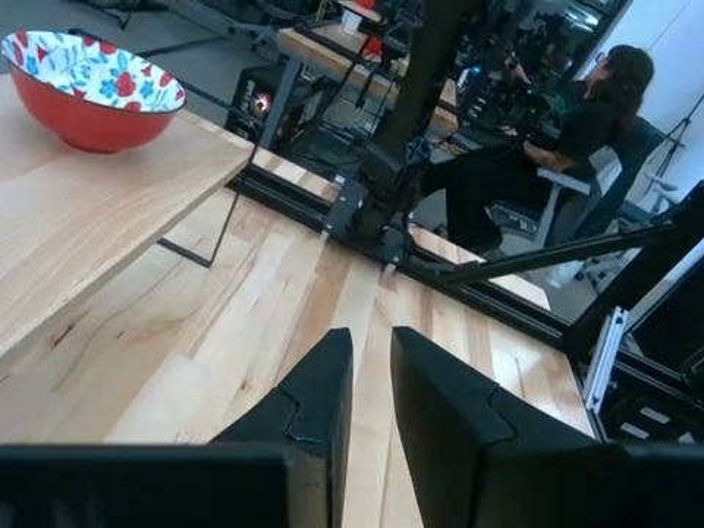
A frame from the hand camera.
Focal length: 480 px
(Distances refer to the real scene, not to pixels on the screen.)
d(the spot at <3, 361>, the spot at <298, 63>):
1911 mm
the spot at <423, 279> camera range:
717 mm
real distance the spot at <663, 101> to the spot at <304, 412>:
4619 mm
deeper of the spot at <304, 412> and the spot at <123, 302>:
the spot at <123, 302>
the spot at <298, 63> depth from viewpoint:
1909 mm
